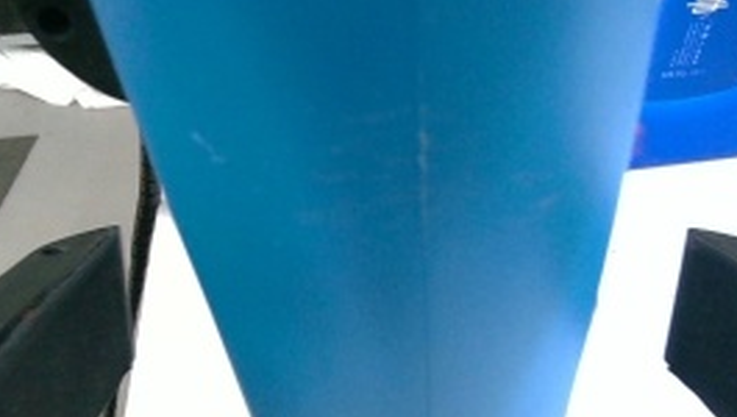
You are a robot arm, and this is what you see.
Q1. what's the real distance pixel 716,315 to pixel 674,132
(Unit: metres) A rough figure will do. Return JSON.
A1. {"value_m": 0.27}

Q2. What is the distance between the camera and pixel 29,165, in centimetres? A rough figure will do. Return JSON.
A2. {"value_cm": 143}

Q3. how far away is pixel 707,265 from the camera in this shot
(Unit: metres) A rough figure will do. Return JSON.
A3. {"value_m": 0.08}

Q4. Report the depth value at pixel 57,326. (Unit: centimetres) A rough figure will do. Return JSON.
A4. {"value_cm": 7}

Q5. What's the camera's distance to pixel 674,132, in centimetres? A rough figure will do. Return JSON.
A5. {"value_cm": 32}

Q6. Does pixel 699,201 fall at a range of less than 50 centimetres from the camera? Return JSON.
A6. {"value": true}

